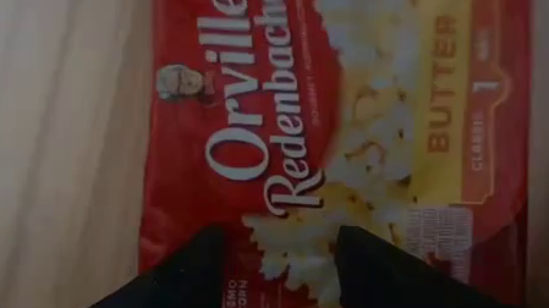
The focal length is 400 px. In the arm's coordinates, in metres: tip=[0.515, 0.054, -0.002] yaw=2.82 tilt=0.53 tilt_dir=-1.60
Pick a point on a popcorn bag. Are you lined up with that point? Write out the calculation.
Popcorn bag: at (339, 136)
Going straight down, the gripper lands at: (287, 245)
Offset right in the image ≈ 0.014 m
Offset up in the image ≈ 0.027 m
Image right, in the arm's axes = (cos(yaw), sin(yaw)) = (cos(2.82), sin(2.82)) = (-0.949, 0.316)
Image up, in the arm's axes = (-sin(yaw), cos(yaw)) = (-0.316, -0.949)
Move = offset right × image right + offset up × image up = 0.014 × (-0.949, 0.316) + 0.027 × (-0.316, -0.949) = (-0.022, -0.021) m
Goal = tip + move = (0.515, 0.054) + (-0.022, -0.021) = (0.493, 0.033) m
Length of the move = √((-0.022)² + (-0.021)²) = 0.030 m
Lined up (within 0.02 m)? 0.030 ≥ 0.02, so no
